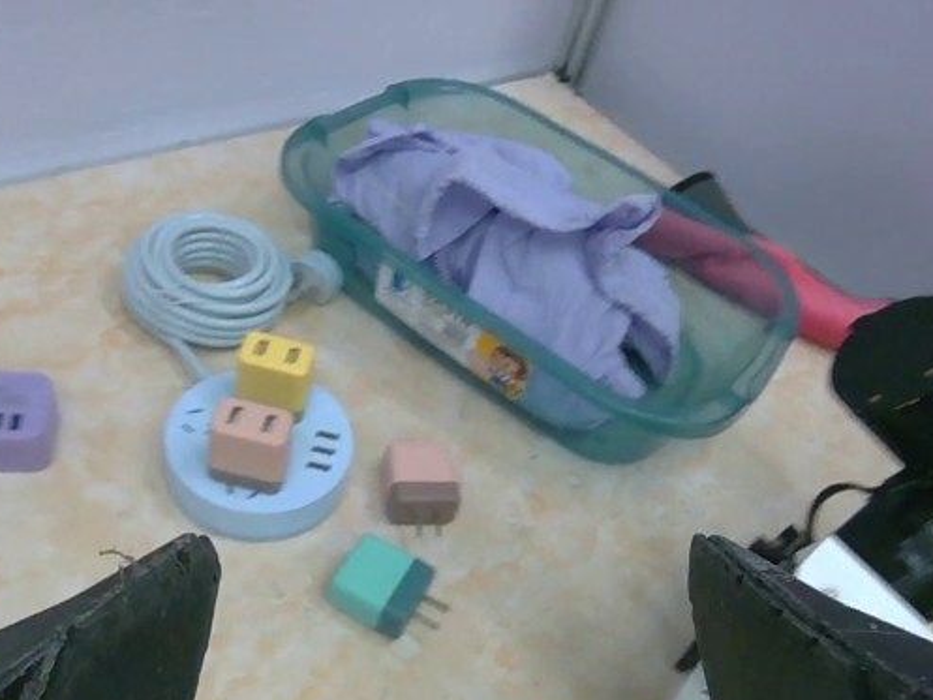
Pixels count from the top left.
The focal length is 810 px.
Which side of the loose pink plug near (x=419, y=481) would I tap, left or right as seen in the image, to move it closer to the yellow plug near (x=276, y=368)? right
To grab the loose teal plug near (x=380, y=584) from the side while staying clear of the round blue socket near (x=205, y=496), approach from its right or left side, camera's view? right
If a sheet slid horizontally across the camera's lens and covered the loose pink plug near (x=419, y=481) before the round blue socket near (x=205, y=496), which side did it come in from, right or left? right
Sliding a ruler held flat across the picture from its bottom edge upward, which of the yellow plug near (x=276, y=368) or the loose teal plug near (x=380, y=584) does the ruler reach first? the loose teal plug
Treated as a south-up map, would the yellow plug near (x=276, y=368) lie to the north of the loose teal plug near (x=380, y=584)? no
